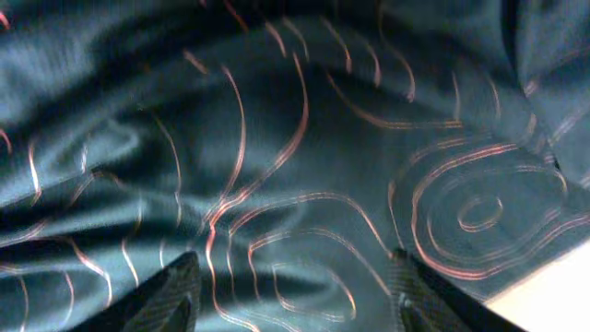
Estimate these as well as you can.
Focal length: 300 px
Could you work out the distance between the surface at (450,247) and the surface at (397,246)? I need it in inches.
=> 1.2
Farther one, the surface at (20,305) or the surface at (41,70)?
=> surface at (20,305)
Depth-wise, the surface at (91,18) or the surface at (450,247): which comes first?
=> surface at (91,18)
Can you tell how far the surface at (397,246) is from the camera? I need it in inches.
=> 6.4
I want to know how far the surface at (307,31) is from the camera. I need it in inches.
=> 4.2
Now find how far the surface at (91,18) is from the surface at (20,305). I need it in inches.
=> 5.9
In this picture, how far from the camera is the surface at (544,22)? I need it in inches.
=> 4.3
